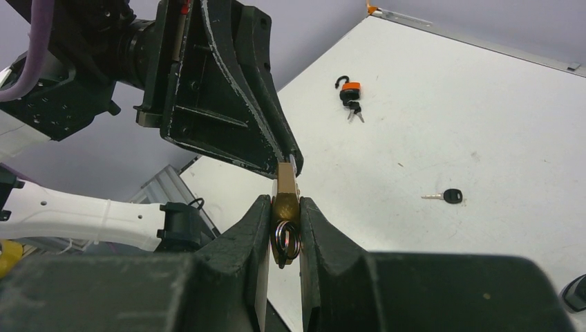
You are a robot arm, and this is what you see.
The distance from the camera to point (287, 170) comes out to 5.5 in.
The camera is separated from point (350, 198) by 22.3 in.
Relative to the camera, point (332, 252) sits at a depth of 3.1 in.
The estimated depth of point (321, 52) from the camera is 35.1 in.
Point (345, 220) sits 21.5 in from the camera.
Seen from the camera, point (314, 219) lies at a depth of 4.3 in.
Measured point to point, point (314, 219) and point (345, 220) are 17.8 in apart.
